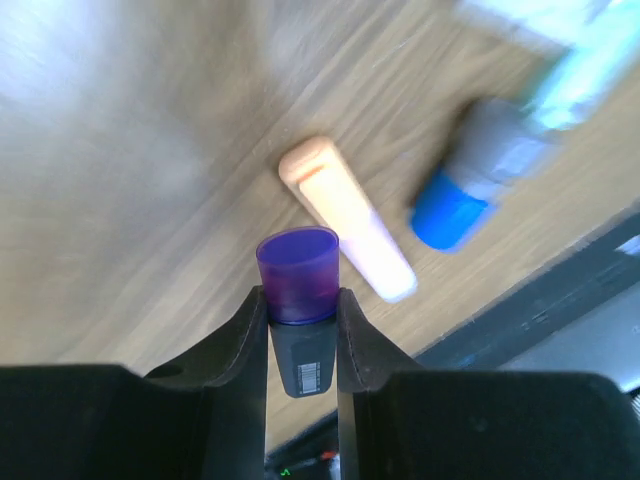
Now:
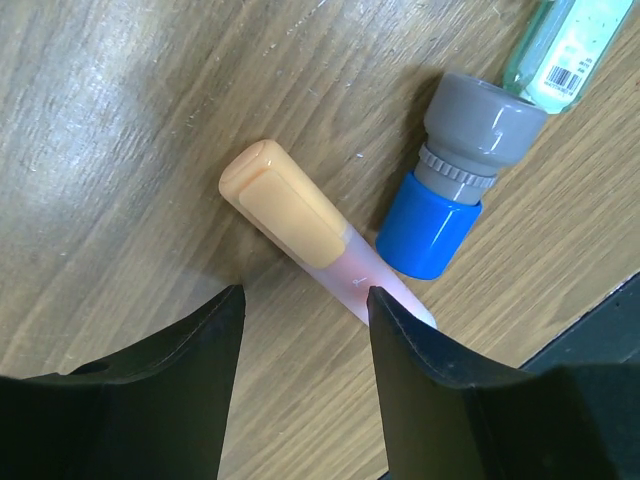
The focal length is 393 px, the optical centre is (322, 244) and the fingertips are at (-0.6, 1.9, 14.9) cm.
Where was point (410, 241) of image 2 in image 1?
[434, 220]
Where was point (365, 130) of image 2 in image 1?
[413, 137]
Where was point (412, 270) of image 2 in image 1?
[430, 240]
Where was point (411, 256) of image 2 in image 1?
[431, 230]
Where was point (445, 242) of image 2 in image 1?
[459, 222]
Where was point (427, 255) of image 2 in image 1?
[442, 231]
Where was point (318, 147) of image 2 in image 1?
[374, 149]
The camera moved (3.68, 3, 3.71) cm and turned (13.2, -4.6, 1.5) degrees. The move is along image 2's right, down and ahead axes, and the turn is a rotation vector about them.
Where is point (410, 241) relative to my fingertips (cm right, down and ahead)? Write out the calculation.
Same point in image 1: (434, 220)
Lens distortion: small
Corrected for the turn = (434, 220) rotated by (-13.2, 4.6, -1.5) degrees = (471, 308)
Parallax in y = 308 − 241 = 67 px
Pixels from centre = 308 − 244 = 64 px
Depth = (focal length × move down − pixels from centre × move ahead) ÷ parallax = (393 × 3 − 64 × 3.71) ÷ 67 = (1179 − 237.44) ÷ 67 = 941.56 ÷ 67 = 14.1 cm
Right of the camera = (x − centre x) × depth ÷ focal length = (410 − 322) × 14.1 ÷ 393 = 3.2 cm
Down from the camera = (y − centre y) × depth ÷ focal length = (241 − 244) × 14.1 ÷ 393 = -0.1 cm
Offset = (right, down, depth) − fingertips = (3.2, -0.1, 14.1) − (-0.6, 1.9, 14.9) = (3.8, -2.0, -0.8) cm
If I closed now, would that point be between the fingertips? no
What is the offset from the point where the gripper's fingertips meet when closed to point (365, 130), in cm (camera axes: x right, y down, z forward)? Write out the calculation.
Same point in image 1: (413, 137)
Lens distortion: small
Corrected for the turn = (413, 137) rotated by (-13.2, 4.6, -1.5) degrees = (442, 226)
Parallax in y = 226 − 130 = 96 px
Pixels from centre = 226 − 244 = -18 px
Depth = (focal length × move down − pixels from centre × move ahead) ÷ parallax = (393 × 3 − (-18) × 3.71) ÷ 96 = (1179 − (-66.78)) ÷ 96 = 1245.78 ÷ 96 = 13.0 cm
Right of the camera = (x − centre x) × depth ÷ focal length = (365 − 322) × 13.0 ÷ 393 = 1.4 cm
Down from the camera = (y − centre y) × depth ÷ focal length = (130 − 244) × 13.0 ÷ 393 = -3.8 cm
Offset = (right, down, depth) − fingertips = (1.4, -3.8, 13.0) − (-0.6, 1.9, 14.9) = (2.0, -5.7, -1.9) cm
If I closed now, would that point be between the fingertips? no
